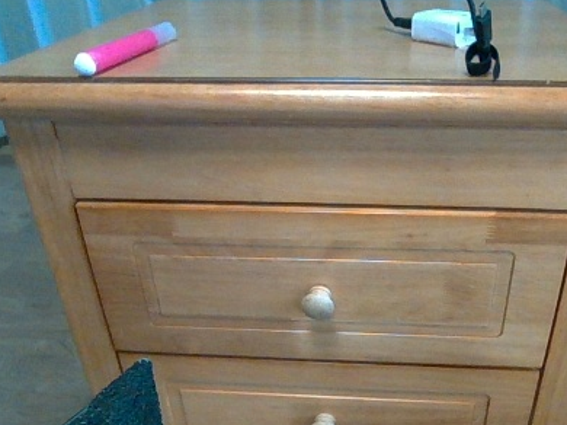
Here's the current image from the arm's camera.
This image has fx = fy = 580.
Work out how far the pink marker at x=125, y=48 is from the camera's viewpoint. 0.445 m
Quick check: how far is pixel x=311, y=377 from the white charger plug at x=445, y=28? 0.314 m
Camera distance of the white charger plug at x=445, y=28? 0.456 m
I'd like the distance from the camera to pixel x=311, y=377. 0.508 m
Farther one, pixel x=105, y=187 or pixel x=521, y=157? Pixel x=105, y=187
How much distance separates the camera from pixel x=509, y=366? 0.471 m
